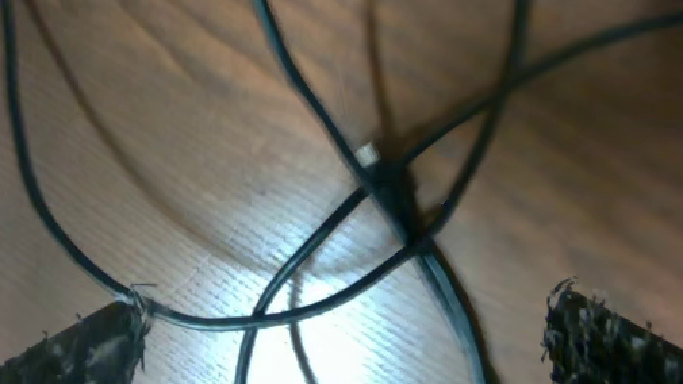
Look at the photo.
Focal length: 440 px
| the point at (217, 58) z distance from camera | 18.2 centimetres |
| the point at (520, 337) z distance from camera | 16.5 centimetres |
| the point at (664, 164) z distance from camera | 15.0 centimetres |
